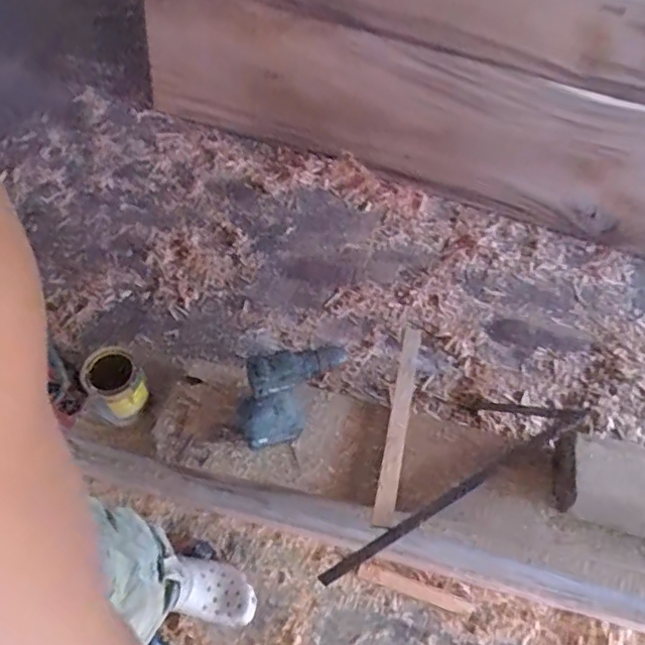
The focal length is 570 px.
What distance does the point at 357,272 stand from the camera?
1.68m

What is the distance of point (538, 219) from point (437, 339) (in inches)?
20.45

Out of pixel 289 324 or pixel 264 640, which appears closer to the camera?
pixel 264 640

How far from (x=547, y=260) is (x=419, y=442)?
0.86 meters

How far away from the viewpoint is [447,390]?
1487mm

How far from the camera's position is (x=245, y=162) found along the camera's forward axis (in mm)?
1858

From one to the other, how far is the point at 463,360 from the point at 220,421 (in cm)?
72.3

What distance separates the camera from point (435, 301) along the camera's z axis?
161.1 cm

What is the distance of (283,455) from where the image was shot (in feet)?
3.52

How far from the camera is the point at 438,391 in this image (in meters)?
1.49

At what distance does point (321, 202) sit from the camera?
1.80 m

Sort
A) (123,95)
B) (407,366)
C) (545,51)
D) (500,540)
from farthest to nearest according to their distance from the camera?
(123,95) > (545,51) > (407,366) > (500,540)

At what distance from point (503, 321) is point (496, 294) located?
0.284ft

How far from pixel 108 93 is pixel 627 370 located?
6.199ft

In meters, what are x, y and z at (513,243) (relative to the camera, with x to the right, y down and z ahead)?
(0.565, -0.234, 1.700)

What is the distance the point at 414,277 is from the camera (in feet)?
5.43

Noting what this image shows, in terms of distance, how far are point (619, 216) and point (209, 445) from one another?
4.253 ft

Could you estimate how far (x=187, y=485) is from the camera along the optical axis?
1196mm

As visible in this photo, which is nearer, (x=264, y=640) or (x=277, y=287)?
(x=264, y=640)

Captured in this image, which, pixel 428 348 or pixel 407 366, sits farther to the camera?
pixel 428 348

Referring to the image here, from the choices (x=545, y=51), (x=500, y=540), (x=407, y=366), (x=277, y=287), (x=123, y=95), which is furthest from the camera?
(x=123, y=95)

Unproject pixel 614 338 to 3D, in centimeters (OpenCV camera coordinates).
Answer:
(79.9, 4.3, 157.3)

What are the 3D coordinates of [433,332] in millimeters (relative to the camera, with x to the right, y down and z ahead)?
(304, 26, 1566)
